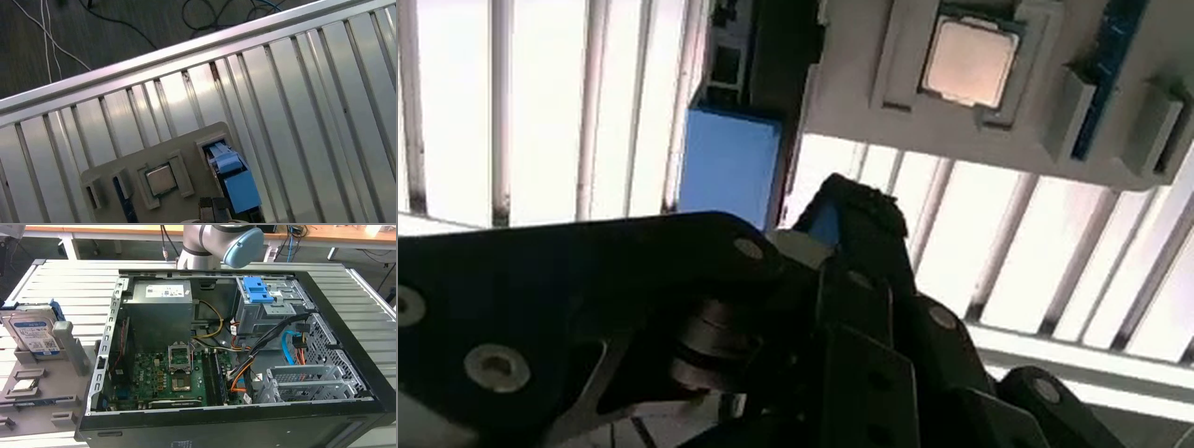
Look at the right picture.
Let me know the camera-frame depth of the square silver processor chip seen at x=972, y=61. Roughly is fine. 30 centimetres.
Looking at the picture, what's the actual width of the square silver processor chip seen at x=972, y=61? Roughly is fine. 3 centimetres.
